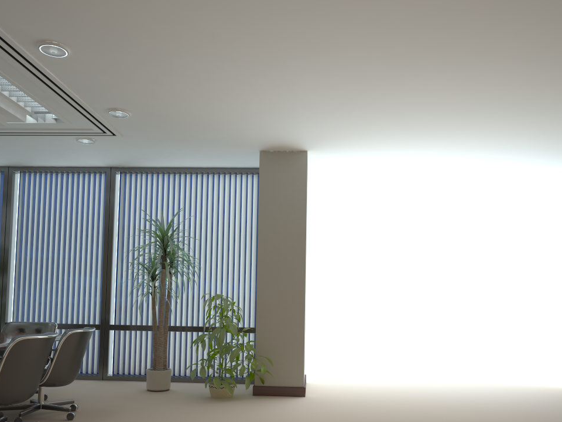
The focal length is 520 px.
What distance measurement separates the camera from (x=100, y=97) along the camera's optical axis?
5052 mm

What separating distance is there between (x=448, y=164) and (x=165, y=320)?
4.31m

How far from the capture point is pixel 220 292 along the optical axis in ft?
24.1

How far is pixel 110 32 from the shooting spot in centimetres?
386

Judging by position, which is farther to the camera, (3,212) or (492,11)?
(3,212)

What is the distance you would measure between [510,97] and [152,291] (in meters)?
4.42

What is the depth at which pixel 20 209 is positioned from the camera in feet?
25.2

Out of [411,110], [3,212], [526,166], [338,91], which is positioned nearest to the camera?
[338,91]

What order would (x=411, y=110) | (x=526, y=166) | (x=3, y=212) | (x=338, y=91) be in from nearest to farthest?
(x=338, y=91) → (x=411, y=110) → (x=526, y=166) → (x=3, y=212)

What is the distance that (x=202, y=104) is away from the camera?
5.17m

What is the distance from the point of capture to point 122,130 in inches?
236

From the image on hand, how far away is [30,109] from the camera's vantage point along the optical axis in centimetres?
547

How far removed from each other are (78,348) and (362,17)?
3780mm

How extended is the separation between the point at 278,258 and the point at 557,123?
3.38 metres

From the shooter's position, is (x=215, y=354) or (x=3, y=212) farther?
(x=3, y=212)

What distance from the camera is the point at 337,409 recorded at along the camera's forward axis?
5337 mm

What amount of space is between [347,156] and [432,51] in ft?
9.35

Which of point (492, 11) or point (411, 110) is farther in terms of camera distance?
point (411, 110)

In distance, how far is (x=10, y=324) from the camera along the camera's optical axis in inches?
237

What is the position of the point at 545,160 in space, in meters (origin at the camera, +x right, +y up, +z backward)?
(3.43, 0.65, -6.77)

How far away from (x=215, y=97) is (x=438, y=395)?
4.47 meters

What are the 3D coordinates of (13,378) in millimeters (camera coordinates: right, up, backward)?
(-2044, -1271, -3844)

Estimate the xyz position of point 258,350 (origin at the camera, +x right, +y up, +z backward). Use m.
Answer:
(-0.28, -1.71, -6.20)
